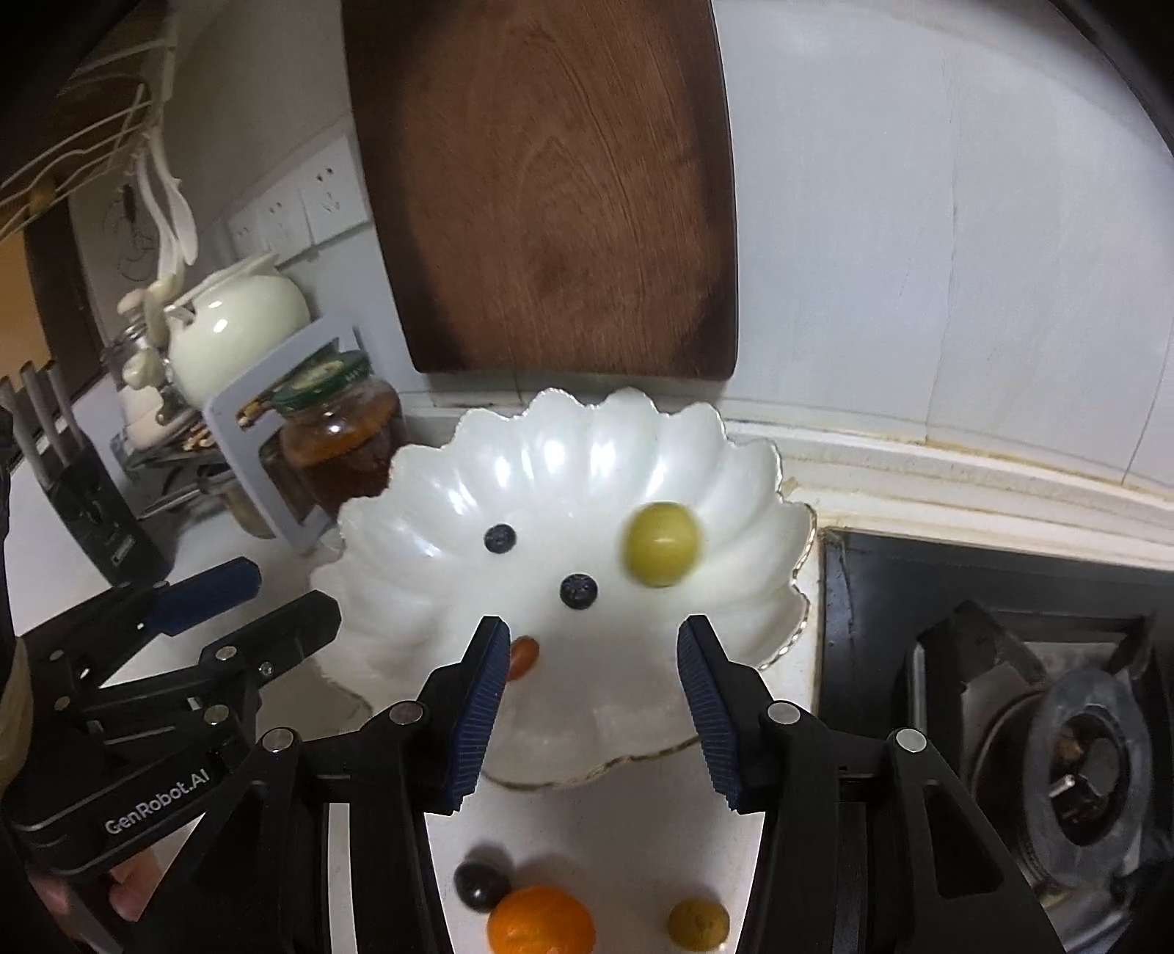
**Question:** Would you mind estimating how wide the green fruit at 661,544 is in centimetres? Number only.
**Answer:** 4.3

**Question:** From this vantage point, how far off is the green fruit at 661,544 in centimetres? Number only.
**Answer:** 23.8

